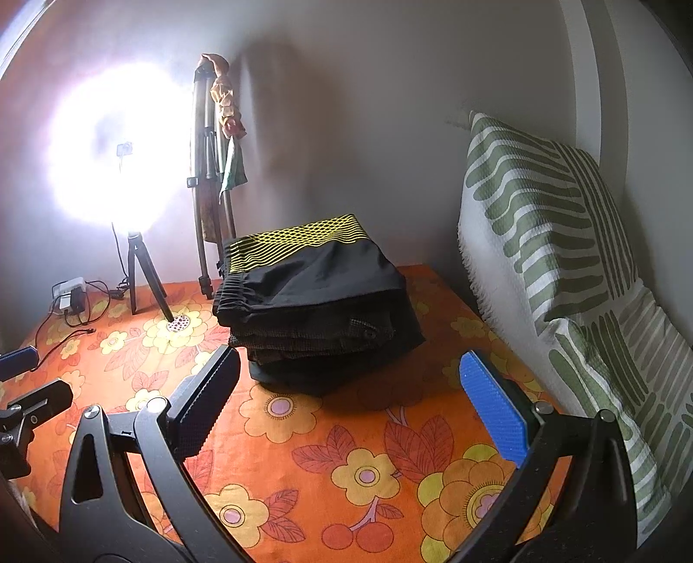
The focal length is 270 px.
Relative to the camera, the green striped pillow seen at 555,268 sits at a depth of 0.355 m.
The distance from point 419,351 to the green striped pillow seen at 555,268 is 0.274 m.
The distance from point 368,400 to point 403,119 is 0.556 m.
In this image, the depth of point 346,254 is roughly 0.378 m.
